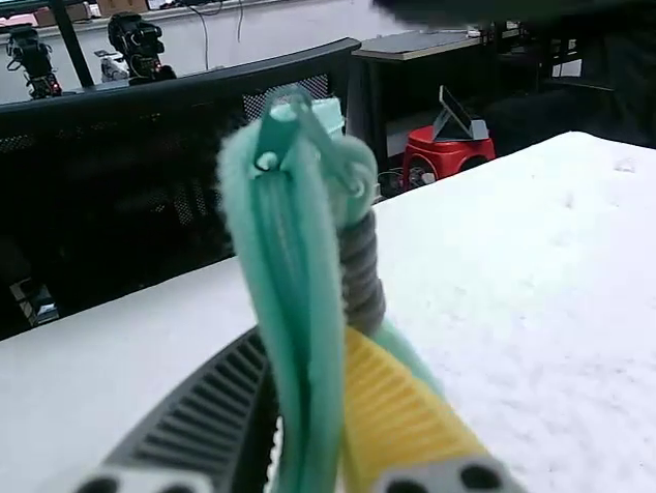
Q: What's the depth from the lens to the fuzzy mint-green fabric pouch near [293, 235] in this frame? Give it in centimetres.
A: 10.7 cm
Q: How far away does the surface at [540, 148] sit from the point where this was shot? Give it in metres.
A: 0.650 m
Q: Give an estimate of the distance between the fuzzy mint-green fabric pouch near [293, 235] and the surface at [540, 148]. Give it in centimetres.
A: 63.5 cm
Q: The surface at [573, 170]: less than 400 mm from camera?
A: No
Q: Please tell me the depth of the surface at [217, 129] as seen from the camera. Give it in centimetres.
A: 53.0 cm
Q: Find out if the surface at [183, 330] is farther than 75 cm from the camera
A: No
